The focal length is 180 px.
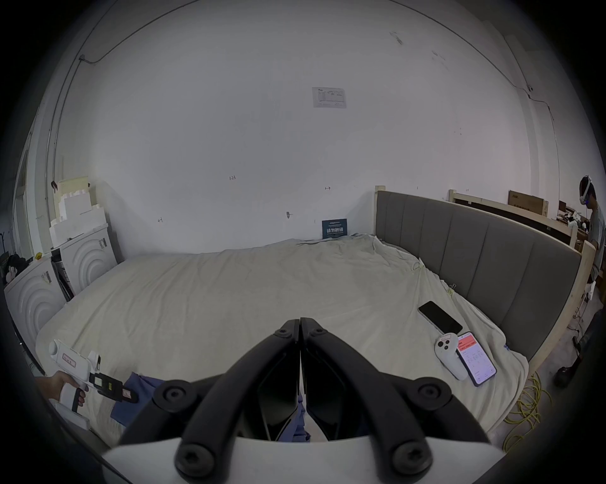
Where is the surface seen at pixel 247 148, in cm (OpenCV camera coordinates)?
(-35.2, -59.6, 100.7)

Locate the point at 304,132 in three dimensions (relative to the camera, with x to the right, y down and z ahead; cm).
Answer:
(0.5, -70.2, 101.0)

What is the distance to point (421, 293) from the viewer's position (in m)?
0.516

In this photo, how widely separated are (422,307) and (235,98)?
1476 mm

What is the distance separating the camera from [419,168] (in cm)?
114.8

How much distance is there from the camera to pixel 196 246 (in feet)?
3.832

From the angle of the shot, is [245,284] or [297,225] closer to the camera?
[245,284]

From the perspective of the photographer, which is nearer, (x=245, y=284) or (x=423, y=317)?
(x=423, y=317)

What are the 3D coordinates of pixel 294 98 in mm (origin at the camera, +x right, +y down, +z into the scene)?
(-57, -940, 920)

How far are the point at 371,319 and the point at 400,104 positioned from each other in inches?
58.02

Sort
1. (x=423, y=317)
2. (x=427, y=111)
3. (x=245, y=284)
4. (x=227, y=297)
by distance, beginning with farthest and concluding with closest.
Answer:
1. (x=427, y=111)
2. (x=245, y=284)
3. (x=227, y=297)
4. (x=423, y=317)

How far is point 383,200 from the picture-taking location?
1.001 m

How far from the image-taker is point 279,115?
95.4 centimetres

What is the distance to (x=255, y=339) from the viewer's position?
0.435 metres

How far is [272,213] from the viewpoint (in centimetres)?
115.9

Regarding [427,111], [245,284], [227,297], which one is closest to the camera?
[227,297]

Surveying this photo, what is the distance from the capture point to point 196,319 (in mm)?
494

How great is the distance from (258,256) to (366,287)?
0.615 m

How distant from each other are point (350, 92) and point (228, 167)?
38.80 inches

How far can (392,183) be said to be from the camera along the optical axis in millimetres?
1172

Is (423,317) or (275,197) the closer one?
(423,317)

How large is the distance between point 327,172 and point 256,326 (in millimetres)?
992

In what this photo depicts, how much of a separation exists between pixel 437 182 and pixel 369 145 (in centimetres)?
71.8
